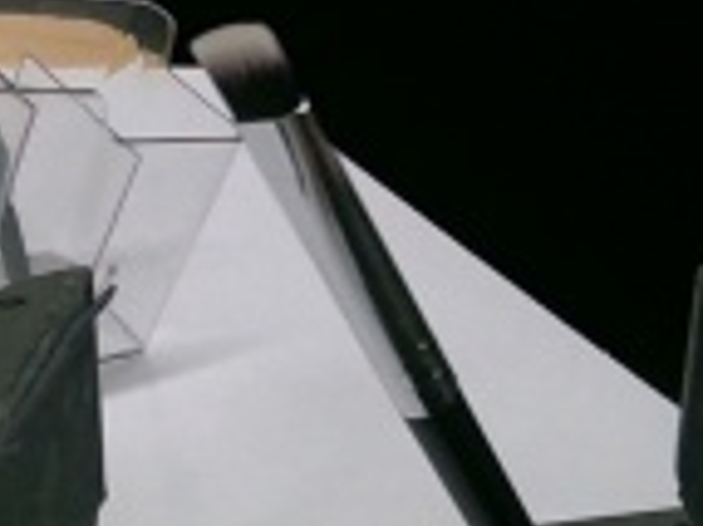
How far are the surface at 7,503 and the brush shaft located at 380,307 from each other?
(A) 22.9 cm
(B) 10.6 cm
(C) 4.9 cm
(C)
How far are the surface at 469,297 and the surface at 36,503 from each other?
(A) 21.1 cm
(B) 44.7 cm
(B)
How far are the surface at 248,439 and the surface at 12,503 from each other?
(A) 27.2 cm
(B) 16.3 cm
(A)
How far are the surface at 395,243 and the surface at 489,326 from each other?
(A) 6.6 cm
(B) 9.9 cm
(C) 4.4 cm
(A)
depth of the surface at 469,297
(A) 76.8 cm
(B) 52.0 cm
(B)
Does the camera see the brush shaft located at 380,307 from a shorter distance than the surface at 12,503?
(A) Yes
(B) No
(B)
